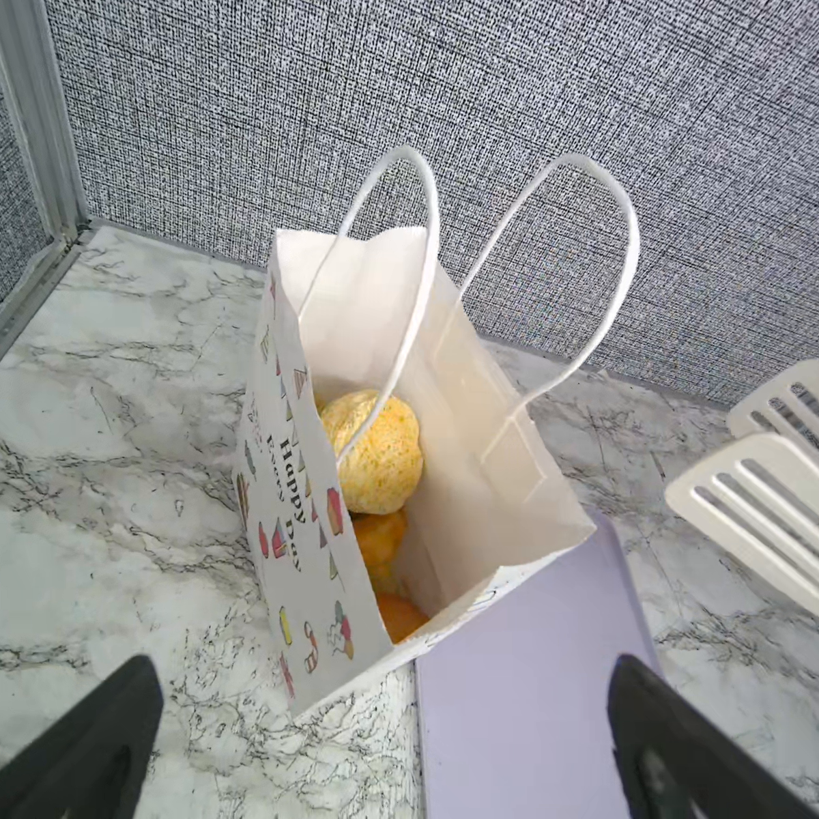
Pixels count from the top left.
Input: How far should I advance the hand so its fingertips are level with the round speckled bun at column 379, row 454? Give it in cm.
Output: 20.1 centimetres
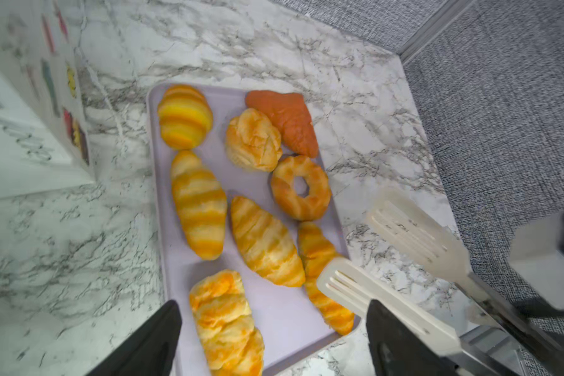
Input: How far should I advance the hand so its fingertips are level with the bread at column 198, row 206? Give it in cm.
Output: 15.2 centimetres
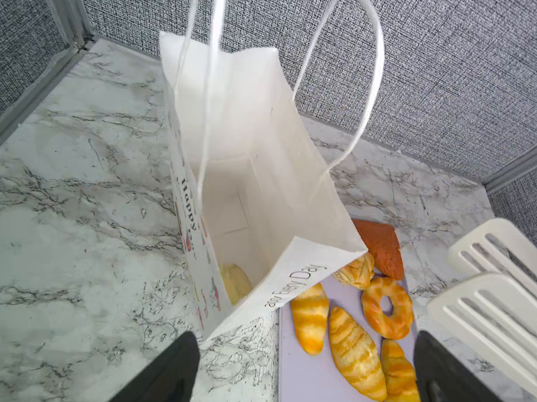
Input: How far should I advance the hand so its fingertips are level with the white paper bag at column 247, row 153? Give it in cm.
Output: 31.0 centimetres
